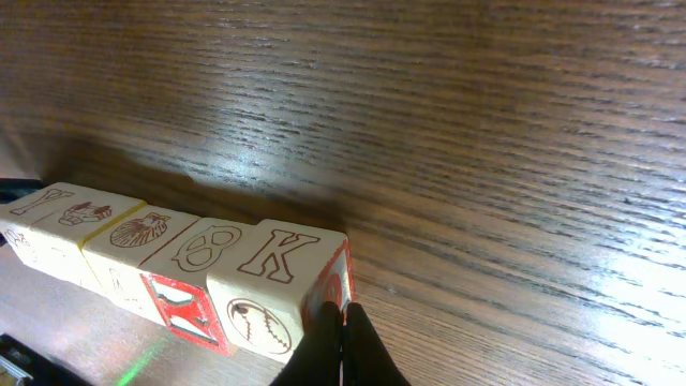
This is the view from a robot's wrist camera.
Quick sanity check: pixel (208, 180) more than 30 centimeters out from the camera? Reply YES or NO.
NO
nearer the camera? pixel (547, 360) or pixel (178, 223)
pixel (547, 360)
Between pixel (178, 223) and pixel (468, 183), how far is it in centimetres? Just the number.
9.9
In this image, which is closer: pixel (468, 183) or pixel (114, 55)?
pixel (468, 183)
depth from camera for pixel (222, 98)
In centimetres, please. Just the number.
10.0
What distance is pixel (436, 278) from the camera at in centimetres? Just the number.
9.8
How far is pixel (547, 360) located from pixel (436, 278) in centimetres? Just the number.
3.8
